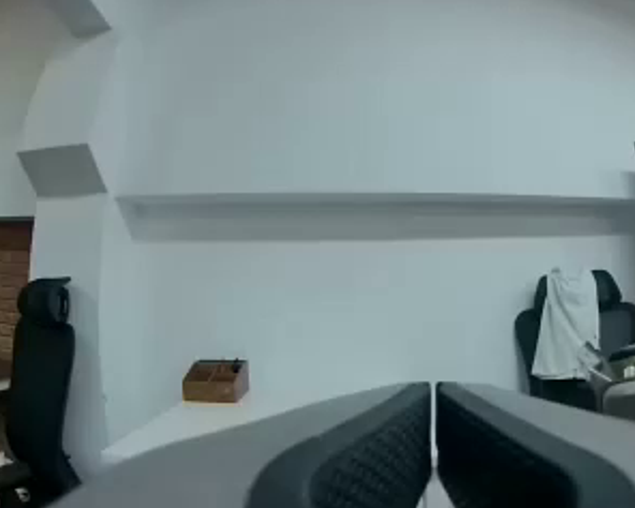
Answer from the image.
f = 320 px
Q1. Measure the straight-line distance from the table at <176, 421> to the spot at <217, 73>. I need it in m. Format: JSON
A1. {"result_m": 1.272}

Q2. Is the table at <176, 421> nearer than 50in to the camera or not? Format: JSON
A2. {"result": true}

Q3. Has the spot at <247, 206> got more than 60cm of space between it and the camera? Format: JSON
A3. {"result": true}

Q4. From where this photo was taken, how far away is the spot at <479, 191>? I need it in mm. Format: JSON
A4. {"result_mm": 1116}

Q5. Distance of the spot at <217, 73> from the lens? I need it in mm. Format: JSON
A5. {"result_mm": 1280}

